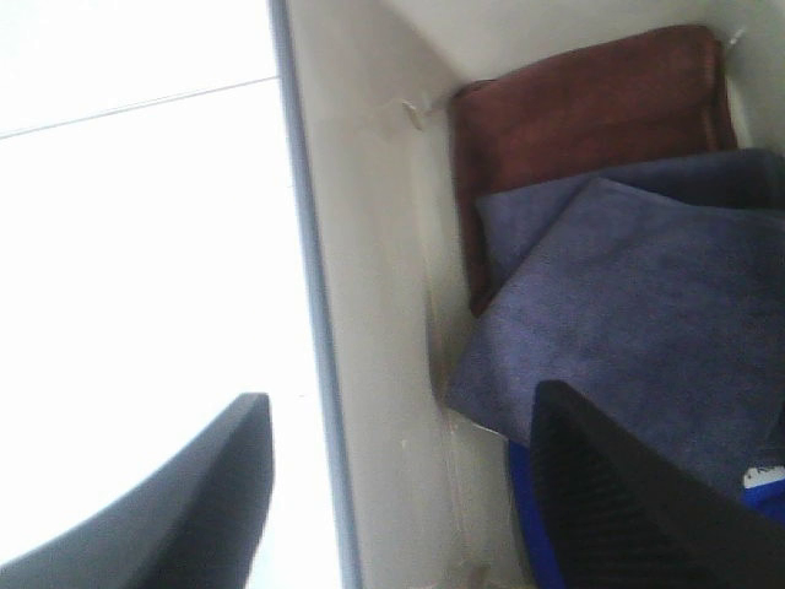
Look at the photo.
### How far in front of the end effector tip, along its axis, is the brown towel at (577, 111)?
~29.3 cm

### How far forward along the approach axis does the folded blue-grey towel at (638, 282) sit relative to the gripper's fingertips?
~21.0 cm

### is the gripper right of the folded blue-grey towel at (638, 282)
No

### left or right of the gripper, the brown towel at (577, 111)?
Right

